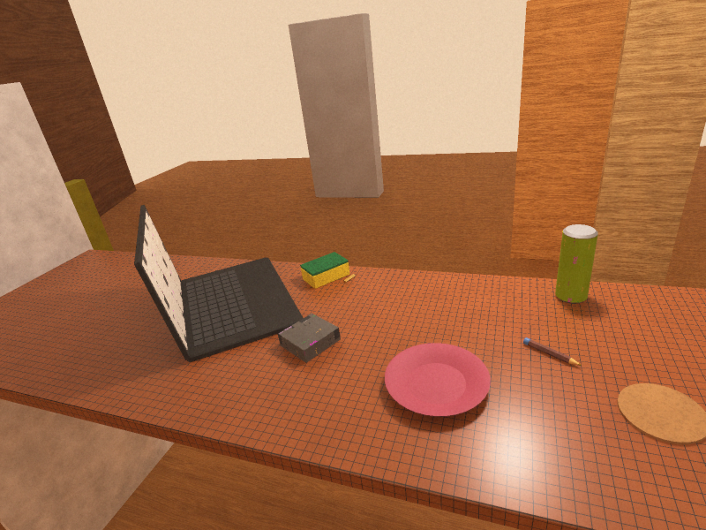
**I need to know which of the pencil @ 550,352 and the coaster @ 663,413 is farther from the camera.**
The pencil

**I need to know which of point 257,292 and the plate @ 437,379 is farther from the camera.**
Point 257,292

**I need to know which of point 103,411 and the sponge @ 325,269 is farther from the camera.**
The sponge @ 325,269

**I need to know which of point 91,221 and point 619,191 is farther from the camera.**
Point 91,221

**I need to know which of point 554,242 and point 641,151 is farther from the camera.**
Point 554,242

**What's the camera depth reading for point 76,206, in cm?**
227.4 cm

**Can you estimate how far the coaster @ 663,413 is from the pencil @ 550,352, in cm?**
15.5 cm

